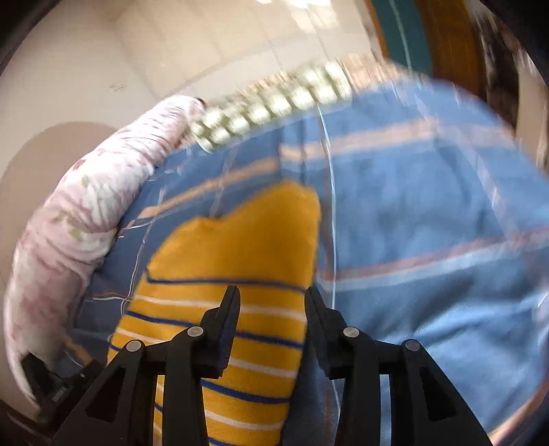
estimated depth of pixel <236, 268>: 7 inches
distance between pixel <186, 162> and pixel <390, 265>: 22 inches
pixel <357, 280> distance from lens: 7 inches
front-most of pixel <167, 90>, pixel <390, 265>: pixel <390, 265>
